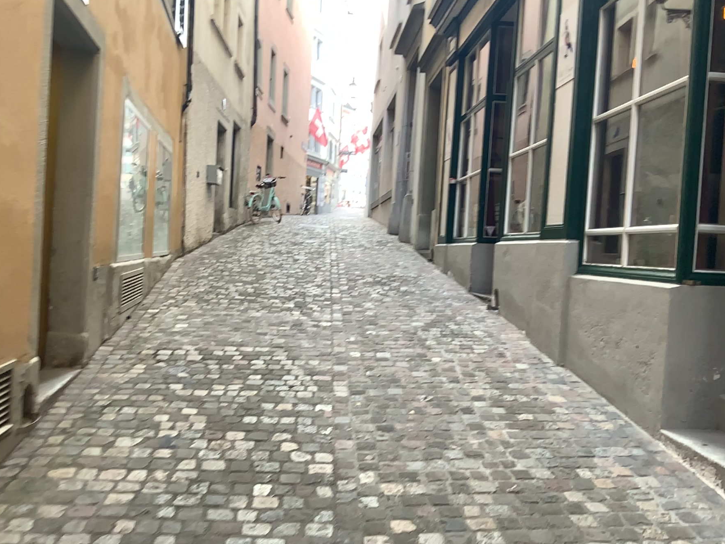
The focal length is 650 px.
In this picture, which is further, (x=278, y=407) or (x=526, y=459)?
(x=278, y=407)

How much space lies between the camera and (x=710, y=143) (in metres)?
3.34

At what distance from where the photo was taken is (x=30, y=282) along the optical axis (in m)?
2.90

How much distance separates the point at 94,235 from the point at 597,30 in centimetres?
350

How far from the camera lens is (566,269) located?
4.42m

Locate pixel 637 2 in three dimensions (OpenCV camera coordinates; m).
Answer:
(1.72, -1.69, 4.11)

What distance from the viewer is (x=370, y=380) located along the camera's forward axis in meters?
4.03

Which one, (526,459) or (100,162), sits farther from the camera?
(100,162)

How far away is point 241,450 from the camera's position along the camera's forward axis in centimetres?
297

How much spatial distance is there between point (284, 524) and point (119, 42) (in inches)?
143

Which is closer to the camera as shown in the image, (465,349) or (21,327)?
(21,327)

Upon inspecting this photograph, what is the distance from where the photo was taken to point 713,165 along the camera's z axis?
3.37 metres

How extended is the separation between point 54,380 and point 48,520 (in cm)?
167

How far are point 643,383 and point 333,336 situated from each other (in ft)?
7.56

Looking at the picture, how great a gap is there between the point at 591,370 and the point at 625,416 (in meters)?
0.53

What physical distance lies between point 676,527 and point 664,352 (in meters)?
1.01

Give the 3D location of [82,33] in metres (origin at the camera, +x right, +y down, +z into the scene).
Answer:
(-1.62, -1.38, 3.76)

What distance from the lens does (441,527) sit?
2392 mm

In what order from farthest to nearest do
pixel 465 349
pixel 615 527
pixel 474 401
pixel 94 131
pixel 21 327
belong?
pixel 465 349 > pixel 94 131 > pixel 474 401 > pixel 21 327 > pixel 615 527

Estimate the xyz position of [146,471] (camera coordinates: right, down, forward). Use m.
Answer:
(-0.89, 0.83, 2.71)

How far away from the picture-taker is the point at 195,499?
8.21 ft

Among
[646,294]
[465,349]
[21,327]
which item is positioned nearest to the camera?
[21,327]

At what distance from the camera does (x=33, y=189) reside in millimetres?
2797
